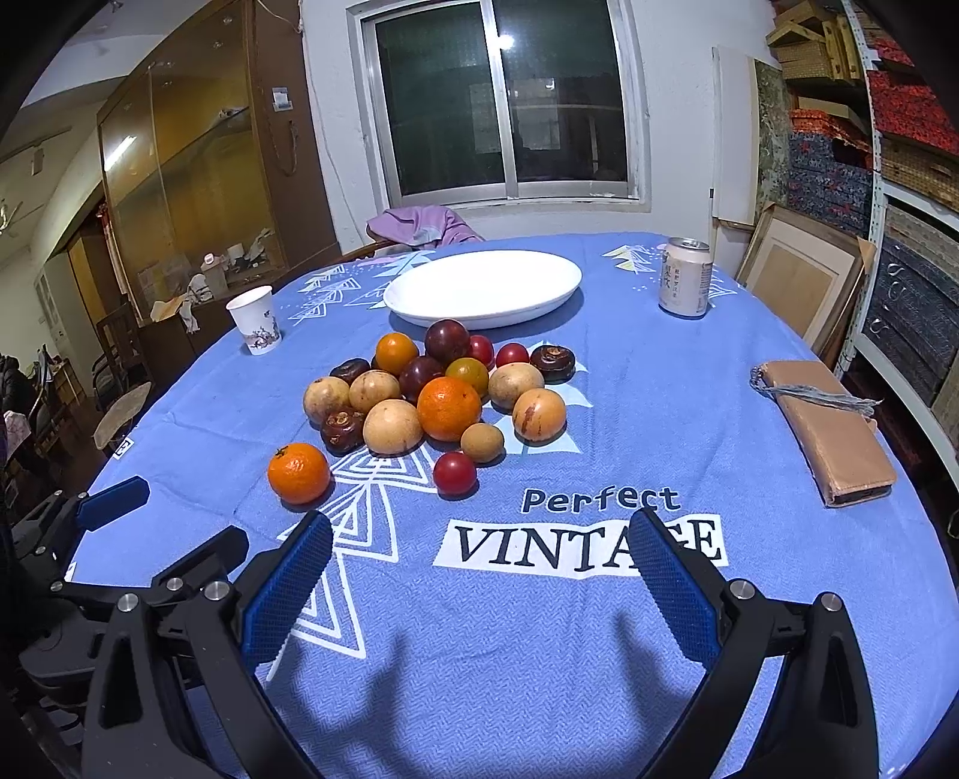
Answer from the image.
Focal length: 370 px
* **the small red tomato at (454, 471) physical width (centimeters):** 2.8
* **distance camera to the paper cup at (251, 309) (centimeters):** 42.0
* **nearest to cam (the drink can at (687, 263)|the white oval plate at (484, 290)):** drink can
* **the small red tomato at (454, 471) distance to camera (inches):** 9.0
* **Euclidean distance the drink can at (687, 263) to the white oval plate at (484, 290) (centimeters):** 27.4
